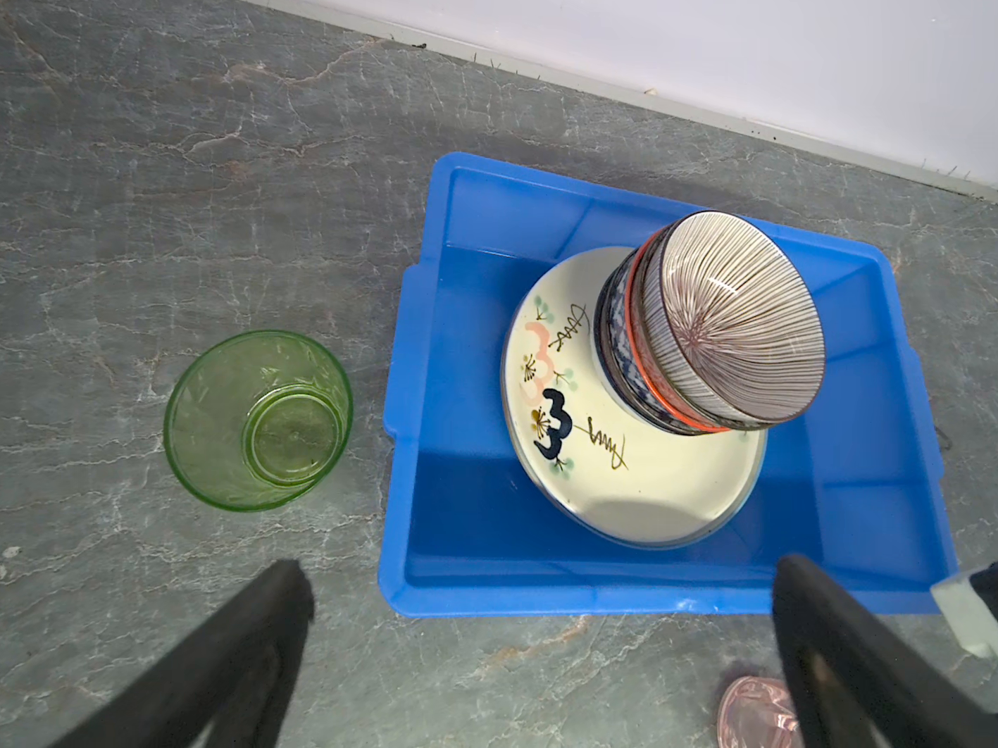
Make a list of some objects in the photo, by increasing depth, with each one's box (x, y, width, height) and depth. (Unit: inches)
1. blue patterned bowl: [594, 250, 113, 186], 10.9 in
2. striped bowl: [631, 211, 194, 219], 11.9 in
3. white plate: [502, 247, 264, 300], 13.0 in
4. blue plastic tray: [379, 154, 577, 462], 14.9 in

